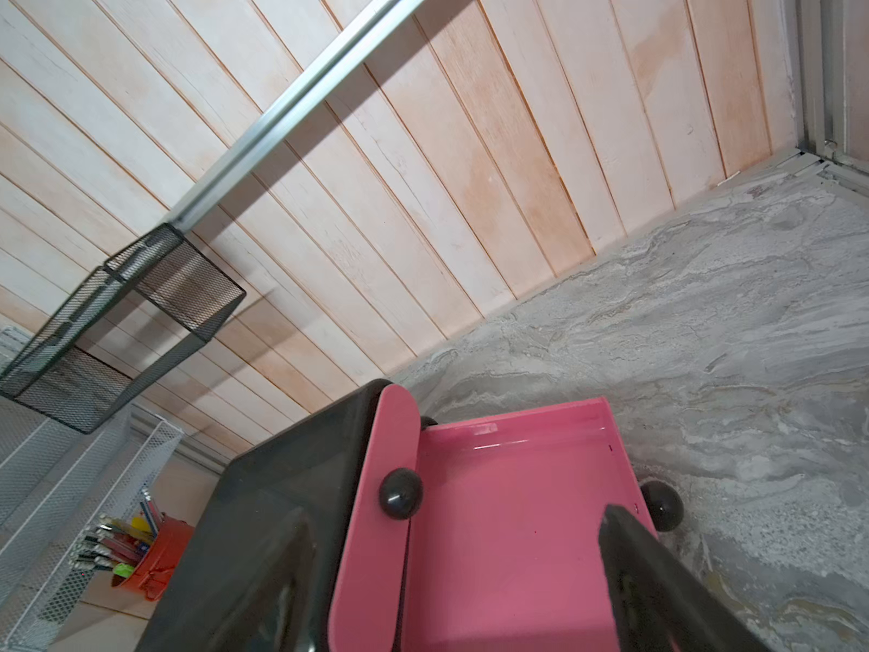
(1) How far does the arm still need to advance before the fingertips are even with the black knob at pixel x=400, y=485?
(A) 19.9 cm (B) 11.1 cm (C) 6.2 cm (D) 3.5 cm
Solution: (B) 11.1 cm
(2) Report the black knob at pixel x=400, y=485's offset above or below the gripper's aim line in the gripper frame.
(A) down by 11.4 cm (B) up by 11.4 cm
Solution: (A) down by 11.4 cm
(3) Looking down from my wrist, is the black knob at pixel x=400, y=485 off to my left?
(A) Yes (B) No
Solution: (A) Yes
